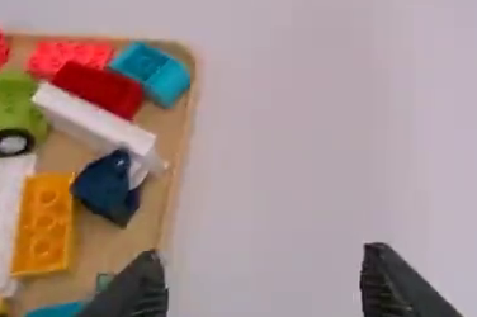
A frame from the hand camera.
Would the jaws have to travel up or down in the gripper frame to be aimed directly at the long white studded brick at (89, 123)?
down
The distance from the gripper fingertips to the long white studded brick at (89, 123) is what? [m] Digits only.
0.253
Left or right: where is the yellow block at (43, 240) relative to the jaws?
left
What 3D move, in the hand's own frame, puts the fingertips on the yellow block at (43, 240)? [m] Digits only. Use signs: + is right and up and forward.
-0.129, -0.133, 0.153
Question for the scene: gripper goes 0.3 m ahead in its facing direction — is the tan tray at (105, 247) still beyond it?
no
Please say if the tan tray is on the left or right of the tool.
left
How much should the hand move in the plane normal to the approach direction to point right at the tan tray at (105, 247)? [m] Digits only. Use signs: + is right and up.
-0.098, -0.151
